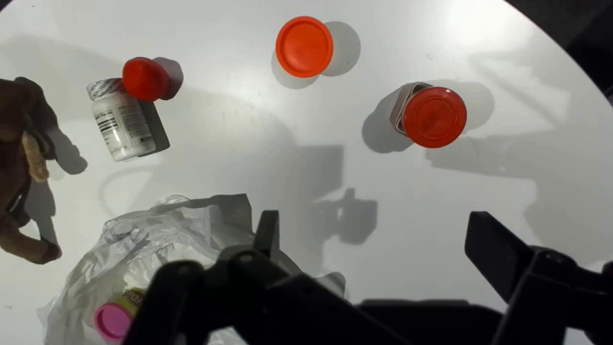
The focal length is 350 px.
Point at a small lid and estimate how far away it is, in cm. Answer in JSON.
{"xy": [105, 86], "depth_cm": 36.2}
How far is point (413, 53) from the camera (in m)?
0.341
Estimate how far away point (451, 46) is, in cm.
33.3
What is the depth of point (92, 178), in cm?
44.0
